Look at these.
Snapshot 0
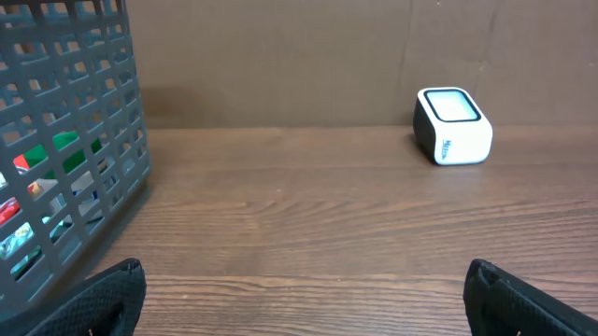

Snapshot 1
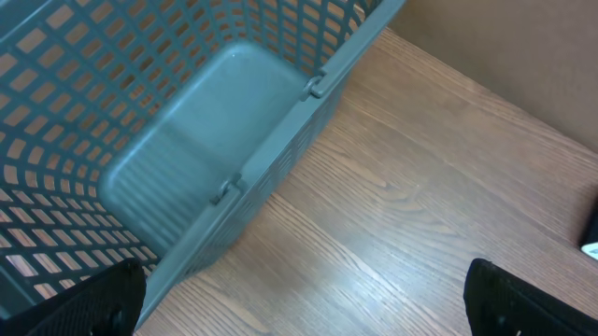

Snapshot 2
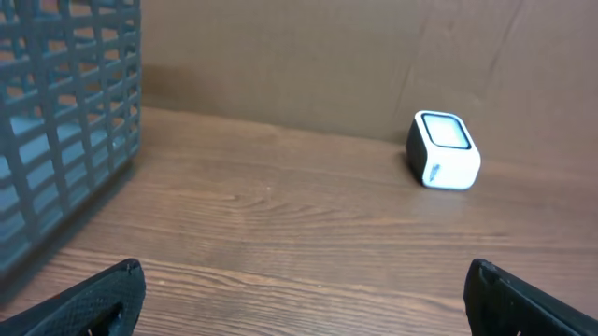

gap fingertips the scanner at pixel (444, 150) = 437 mm.
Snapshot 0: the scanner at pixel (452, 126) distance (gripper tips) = 430 mm.
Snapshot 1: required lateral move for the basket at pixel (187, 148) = Left.
